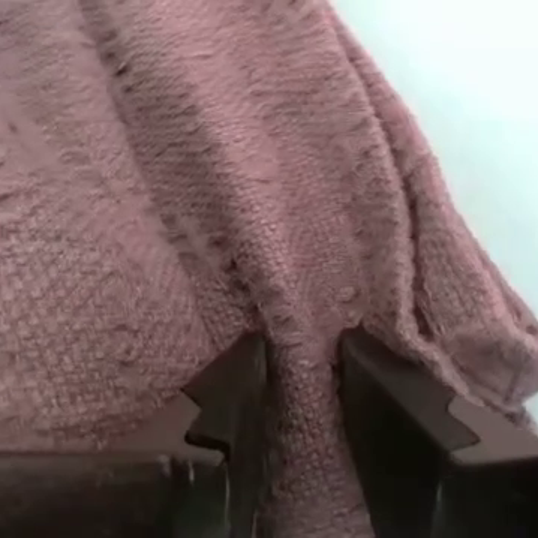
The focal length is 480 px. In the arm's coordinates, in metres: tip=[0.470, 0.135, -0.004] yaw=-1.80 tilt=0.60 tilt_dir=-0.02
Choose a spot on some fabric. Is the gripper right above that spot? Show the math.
Fabric: at (98, 180)
Spot straight below the gripper: (298, 351)
Error right in the image ≈ -0.041 m
Error up in the image ≈ 0.036 m
Image right, in the arm's axes = (cos(yaw), sin(yaw)) = (cos(-1.80), sin(-1.80)) = (-0.227, -0.974)
Image up, in the arm's axes = (-sin(yaw), cos(yaw)) = (0.974, -0.227)
Move = error right · image right + error up · image up = -0.041 · (-0.227, -0.974) + 0.036 · (0.974, -0.227) = (0.044, 0.032) m
New position = tip + move = (0.470, 0.135) + (0.044, 0.032) = (0.514, 0.167) m
Length of the move = √(0.044² + 0.032²) = 0.054 m
Lined up (within 0.02 m)? 0.054 ≥ 0.02, so no
